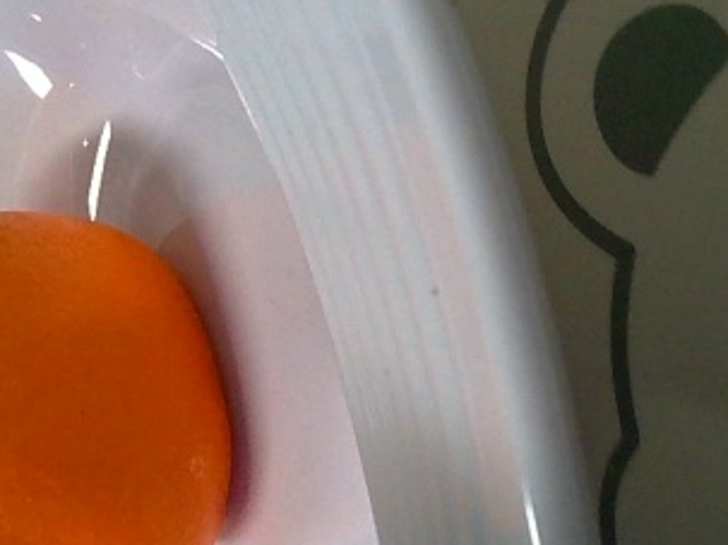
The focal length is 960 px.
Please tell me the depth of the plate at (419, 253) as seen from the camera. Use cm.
In this image, the depth of the plate at (419, 253) is roughly 6.2cm.
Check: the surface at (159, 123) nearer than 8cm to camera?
no
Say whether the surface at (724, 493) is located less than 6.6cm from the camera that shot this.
no
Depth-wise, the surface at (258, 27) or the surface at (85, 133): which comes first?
Of the surface at (85, 133) and the surface at (258, 27), the one nearer the lens is the surface at (258, 27).
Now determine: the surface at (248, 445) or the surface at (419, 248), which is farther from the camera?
Ranking the surface at (248, 445) and the surface at (419, 248) by depth, the farther comes out as the surface at (248, 445).
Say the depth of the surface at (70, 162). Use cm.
As far as I can tell, the surface at (70, 162) is 18.3cm from the camera.
